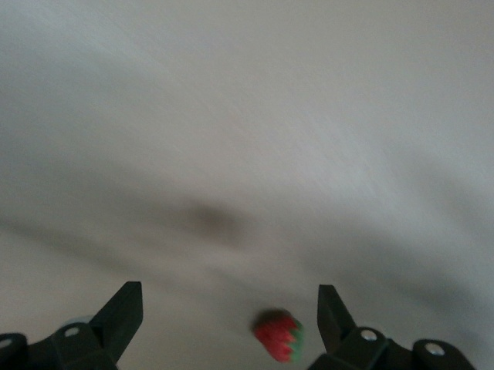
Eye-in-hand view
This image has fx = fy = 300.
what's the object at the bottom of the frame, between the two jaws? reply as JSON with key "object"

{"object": "strawberry"}

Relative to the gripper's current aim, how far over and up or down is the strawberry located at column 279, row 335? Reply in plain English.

3 centimetres to the right and 5 centimetres down, roughly.

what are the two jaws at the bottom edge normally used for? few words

Gripping and holding objects

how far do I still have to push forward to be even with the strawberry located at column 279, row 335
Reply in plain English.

Roughly 5 centimetres.

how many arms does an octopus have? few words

Eight arms

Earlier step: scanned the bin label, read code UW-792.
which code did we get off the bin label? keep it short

UW-792

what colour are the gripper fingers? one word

Black

